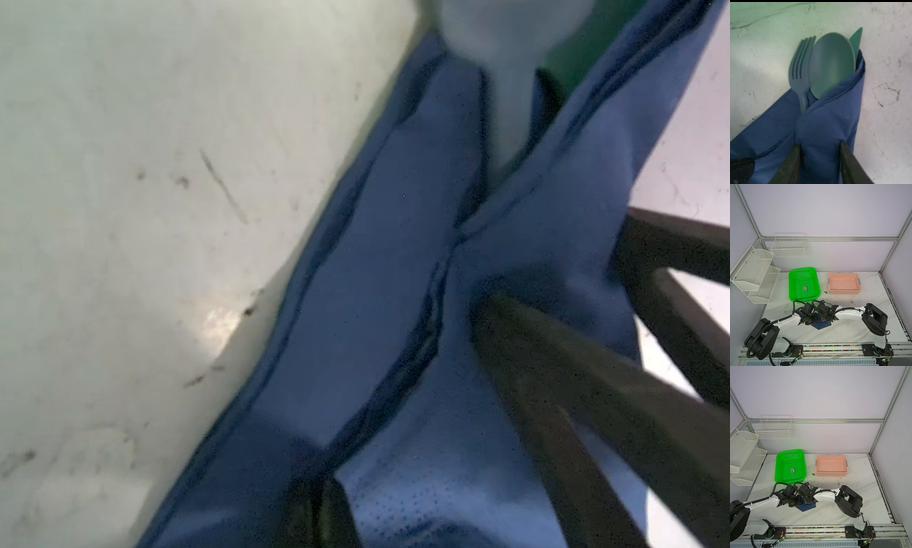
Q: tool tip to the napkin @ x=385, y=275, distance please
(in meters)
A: 0.047 m
